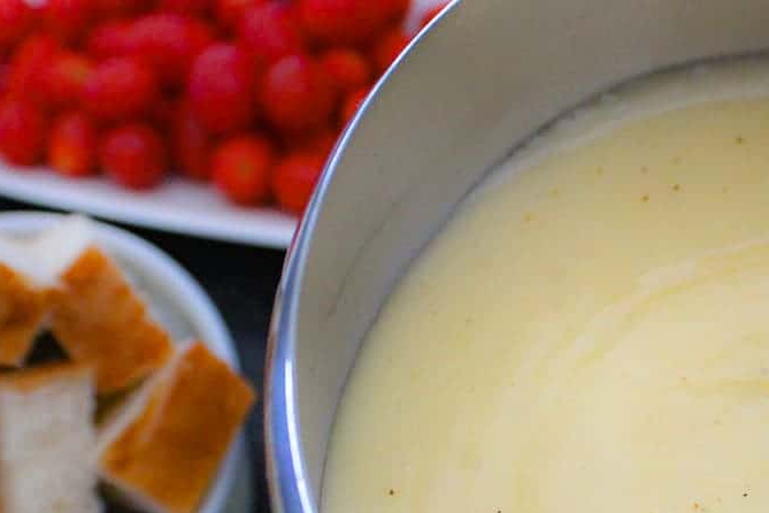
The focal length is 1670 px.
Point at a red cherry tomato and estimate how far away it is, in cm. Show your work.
Position in the image: (223, 89)
Endpoints: (217, 44), (228, 132)
Size in pixels = √((228 - 217)² + (132 - 44)²) = 89 px
Physical size ≈ 2.2 cm
Distance from the camera = focal length × physical size / size in pixels = 1670 × 2.2 / 89 = 41.3 cm
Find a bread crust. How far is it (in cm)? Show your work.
Position in the image: (175, 435)
Endpoints: (133, 505), (220, 359)
Size in pixels = √((220 - 133)² + (505 - 359)²) = 170 px
Physical size ≈ 3.3 cm
Distance from the camera = focal length × physical size / size in pixels = 1670 × 3.3 / 170 = 32.4 cm
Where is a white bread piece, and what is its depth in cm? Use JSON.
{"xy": [48, 472], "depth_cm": 32.6}
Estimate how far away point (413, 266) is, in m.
0.306
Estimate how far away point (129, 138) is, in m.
0.400
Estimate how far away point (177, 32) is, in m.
0.419
